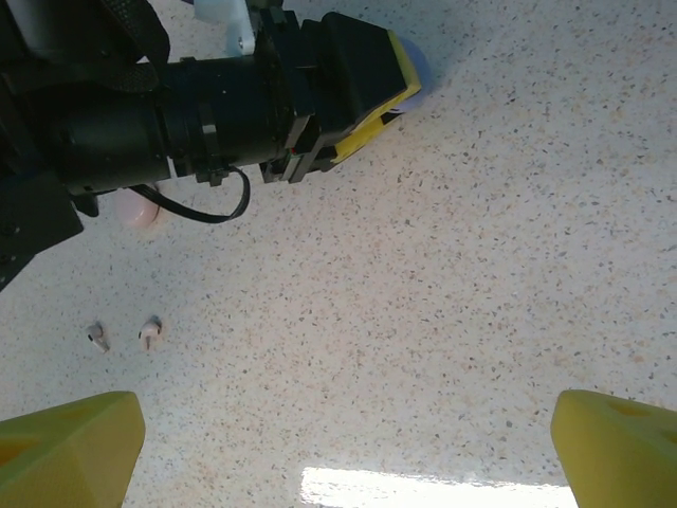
Input: distance from camera to the point at (267, 428)?
Output: 13.0 inches
Input: Is the gap between the camera and the point at (341, 219) smaller than 20 inches? (yes/no)
Output: yes
Input: How far is it from the point at (520, 44) over to the point at (341, 219)?
Output: 6.5 inches
Input: depth of the point at (520, 44)
Output: 10.4 inches
Input: Compute the depth of the point at (124, 90) in camera coordinates.
Output: 6.4 inches
Input: Please verify whether the lens is less than 5 inches from the point at (95, 96). (yes/no)
Output: no
Input: depth of the point at (440, 331)
Output: 10.8 inches
Input: Camera distance of the point at (68, 286)?
Output: 17.9 inches
